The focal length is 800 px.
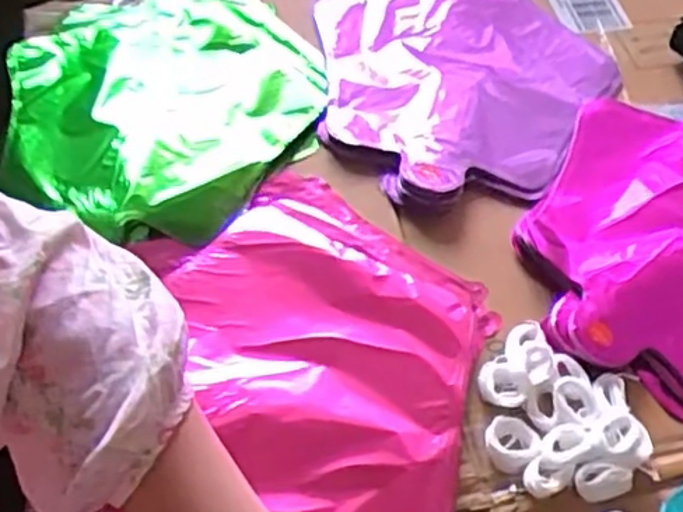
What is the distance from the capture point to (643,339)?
19.81 inches

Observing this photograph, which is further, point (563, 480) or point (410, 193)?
point (410, 193)

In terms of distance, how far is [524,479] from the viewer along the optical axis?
18.08 inches

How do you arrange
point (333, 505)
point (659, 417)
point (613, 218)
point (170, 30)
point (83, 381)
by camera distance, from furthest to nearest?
point (170, 30) > point (613, 218) > point (659, 417) > point (333, 505) > point (83, 381)

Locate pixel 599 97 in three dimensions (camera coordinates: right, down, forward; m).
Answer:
(0.205, -0.126, 0.633)

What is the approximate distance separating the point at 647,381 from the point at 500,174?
173 millimetres

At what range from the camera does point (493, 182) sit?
56.9 cm

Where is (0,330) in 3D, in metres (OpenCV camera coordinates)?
(-0.144, 0.032, 0.340)

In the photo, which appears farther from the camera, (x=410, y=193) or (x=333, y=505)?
(x=410, y=193)

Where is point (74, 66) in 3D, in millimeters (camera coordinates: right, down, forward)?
(-210, -149, 623)

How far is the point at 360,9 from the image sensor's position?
0.680 metres

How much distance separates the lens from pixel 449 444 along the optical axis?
46.1 cm

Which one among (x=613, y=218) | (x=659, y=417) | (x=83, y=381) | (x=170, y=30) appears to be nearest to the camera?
(x=83, y=381)

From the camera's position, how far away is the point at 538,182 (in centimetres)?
58.2

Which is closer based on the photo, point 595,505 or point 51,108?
point 595,505

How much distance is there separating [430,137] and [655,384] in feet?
0.742

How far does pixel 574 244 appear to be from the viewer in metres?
0.548

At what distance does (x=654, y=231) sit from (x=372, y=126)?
209 mm

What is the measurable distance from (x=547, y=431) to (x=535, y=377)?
0.110ft

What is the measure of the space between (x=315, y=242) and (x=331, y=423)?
0.129m

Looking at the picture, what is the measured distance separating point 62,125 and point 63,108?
1.6 cm

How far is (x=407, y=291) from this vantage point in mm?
516

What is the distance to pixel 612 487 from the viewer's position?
0.450 meters
